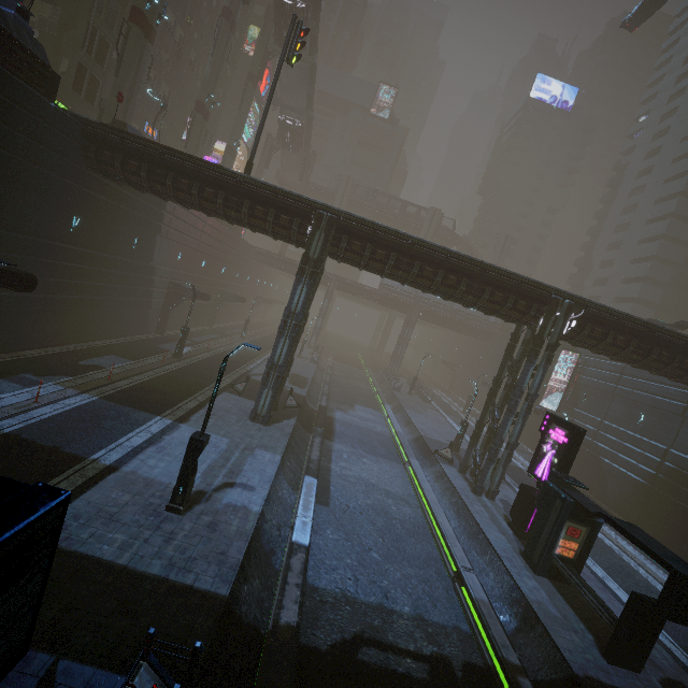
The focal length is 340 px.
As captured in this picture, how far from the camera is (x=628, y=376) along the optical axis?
28578mm

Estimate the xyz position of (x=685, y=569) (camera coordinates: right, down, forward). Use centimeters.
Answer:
(977, 645, 985)

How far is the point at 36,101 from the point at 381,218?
56.7 m

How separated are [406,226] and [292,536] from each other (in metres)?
61.8

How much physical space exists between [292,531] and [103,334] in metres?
20.8

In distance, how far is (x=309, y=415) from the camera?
2614 cm

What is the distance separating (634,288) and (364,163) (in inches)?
2132

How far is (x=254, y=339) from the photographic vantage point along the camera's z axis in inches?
1793

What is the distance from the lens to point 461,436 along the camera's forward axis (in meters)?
26.6

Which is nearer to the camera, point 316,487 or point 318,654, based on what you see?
point 318,654

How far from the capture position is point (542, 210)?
76625 mm

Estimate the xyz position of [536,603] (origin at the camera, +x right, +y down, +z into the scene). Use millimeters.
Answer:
(6858, 9227, 12227)

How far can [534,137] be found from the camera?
7494cm

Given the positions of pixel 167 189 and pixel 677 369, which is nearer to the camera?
pixel 167 189

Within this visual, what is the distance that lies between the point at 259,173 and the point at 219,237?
2406cm

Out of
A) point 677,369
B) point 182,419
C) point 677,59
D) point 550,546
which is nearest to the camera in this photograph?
point 550,546

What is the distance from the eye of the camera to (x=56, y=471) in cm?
1058

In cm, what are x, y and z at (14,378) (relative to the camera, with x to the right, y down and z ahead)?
(-1441, 153, 1505)

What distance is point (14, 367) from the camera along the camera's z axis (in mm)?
16078

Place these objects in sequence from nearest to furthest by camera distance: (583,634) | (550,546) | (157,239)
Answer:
(583,634), (550,546), (157,239)

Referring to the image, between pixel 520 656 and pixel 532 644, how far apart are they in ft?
1.90

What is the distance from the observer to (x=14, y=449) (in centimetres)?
1086

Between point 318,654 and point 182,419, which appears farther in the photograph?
point 182,419
